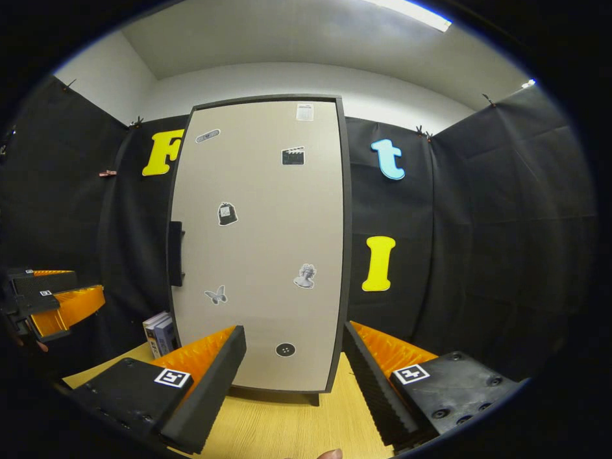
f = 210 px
distance camera to point (x=407, y=187): 0.95 m.
true distance point (x=407, y=187) to point (x=304, y=96): 0.77 m.
point (x=148, y=100) camera depth: 0.79 m.
point (x=279, y=358) depth value: 0.35 m.
viewer distance to point (x=406, y=202): 0.96 m.
point (x=323, y=138) observed depth: 0.37 m.
measured depth of point (x=350, y=214): 0.36 m.
